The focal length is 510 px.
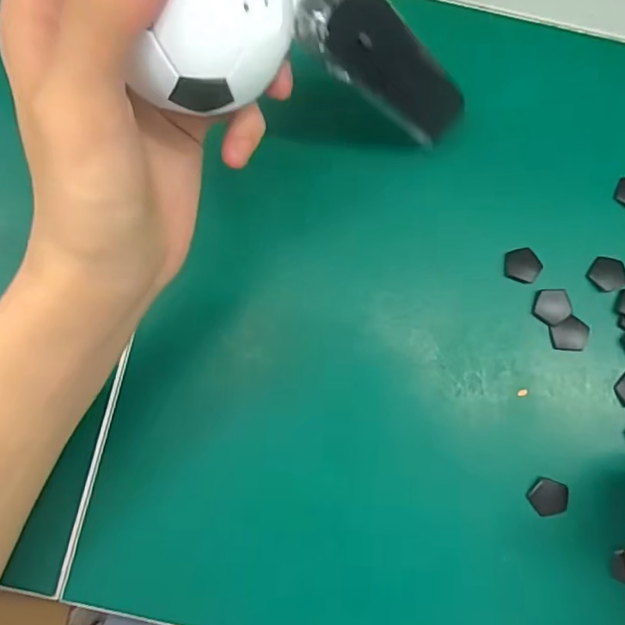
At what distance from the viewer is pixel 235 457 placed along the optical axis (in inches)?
10.81

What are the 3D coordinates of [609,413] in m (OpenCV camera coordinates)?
(0.153, 0.052, 0.252)

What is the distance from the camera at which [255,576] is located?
0.263m

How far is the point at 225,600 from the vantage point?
261mm

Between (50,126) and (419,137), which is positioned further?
(419,137)

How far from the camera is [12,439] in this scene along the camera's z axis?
0.196 m

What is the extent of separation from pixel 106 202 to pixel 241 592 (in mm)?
203

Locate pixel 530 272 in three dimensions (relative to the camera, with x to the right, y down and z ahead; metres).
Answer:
(0.114, -0.021, 0.260)

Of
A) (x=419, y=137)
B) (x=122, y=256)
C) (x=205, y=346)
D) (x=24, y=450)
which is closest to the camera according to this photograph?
(x=122, y=256)

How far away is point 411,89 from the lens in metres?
0.223

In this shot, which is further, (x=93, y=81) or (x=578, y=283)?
(x=578, y=283)

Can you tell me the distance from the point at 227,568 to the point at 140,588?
0.043 meters

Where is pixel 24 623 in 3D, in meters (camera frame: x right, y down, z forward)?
(-0.305, 0.333, 0.570)

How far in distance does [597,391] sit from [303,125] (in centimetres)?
21.0

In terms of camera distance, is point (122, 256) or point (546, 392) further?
point (546, 392)

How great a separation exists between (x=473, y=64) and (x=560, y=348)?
165mm

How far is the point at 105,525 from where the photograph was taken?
0.860 feet

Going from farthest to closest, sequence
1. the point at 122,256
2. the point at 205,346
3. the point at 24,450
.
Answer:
the point at 205,346, the point at 24,450, the point at 122,256

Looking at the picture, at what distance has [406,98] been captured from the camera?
0.223 m

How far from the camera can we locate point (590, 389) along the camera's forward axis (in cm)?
25.4

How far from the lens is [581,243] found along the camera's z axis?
0.863 feet

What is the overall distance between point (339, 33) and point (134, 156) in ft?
0.269
